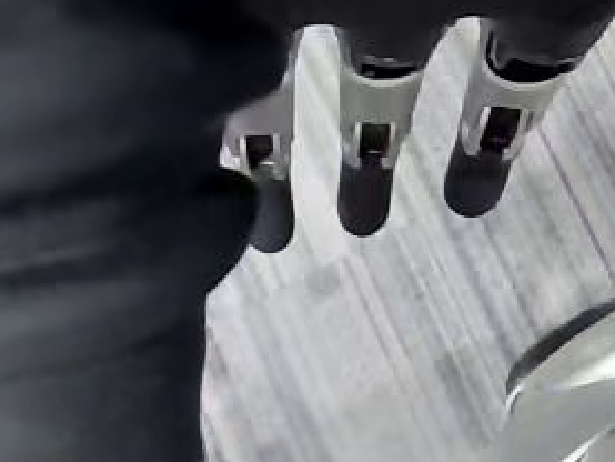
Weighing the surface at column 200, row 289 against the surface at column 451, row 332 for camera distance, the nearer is the surface at column 200, row 289.
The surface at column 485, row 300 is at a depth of 21.6 inches.
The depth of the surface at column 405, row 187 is 22.9 inches.
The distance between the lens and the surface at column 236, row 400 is 23.3 inches.
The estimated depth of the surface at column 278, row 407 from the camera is 22.9 inches.
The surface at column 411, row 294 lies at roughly 22.3 inches from the camera.
